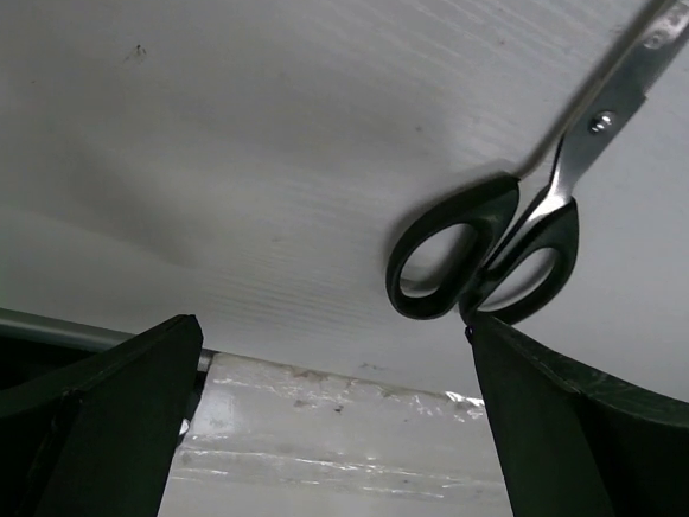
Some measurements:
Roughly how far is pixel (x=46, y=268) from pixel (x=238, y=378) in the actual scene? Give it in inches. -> 3.6
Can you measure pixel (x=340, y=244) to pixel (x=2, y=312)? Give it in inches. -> 5.1
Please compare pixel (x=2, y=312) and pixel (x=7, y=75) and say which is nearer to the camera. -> pixel (x=7, y=75)
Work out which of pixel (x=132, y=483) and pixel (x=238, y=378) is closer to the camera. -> pixel (x=132, y=483)
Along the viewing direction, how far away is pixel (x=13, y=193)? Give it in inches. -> 5.3
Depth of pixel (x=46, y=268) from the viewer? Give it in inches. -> 6.2
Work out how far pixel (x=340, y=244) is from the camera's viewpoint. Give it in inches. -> 6.1
